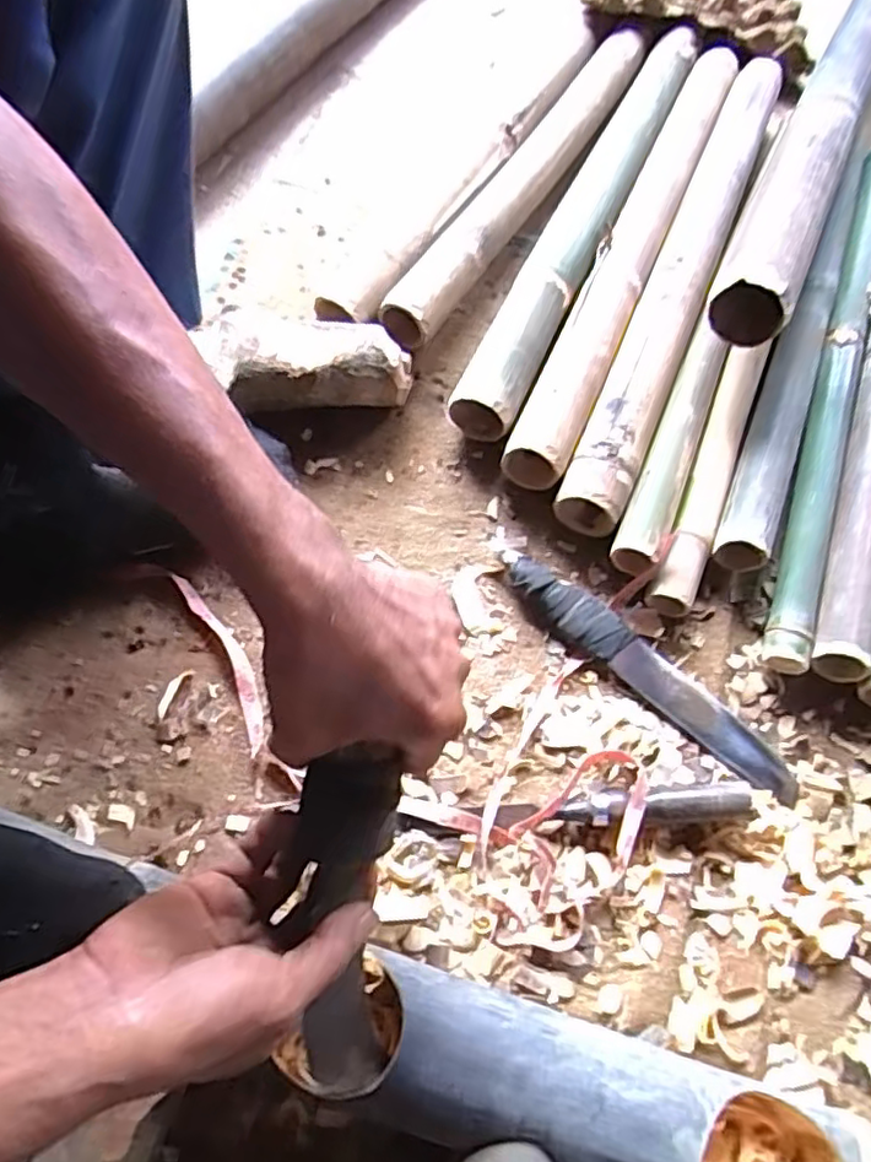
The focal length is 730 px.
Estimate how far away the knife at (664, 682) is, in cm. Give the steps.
Edges: (500, 557), (798, 795)
Real size across the view: about 28.8 cm
Size in the image = sqrt((798 - 500)^2 + (795 - 557)^2) = 381 px
Depth = focal length * real size / size in the image = 730 * 28.8 / 381 = 55.2 cm
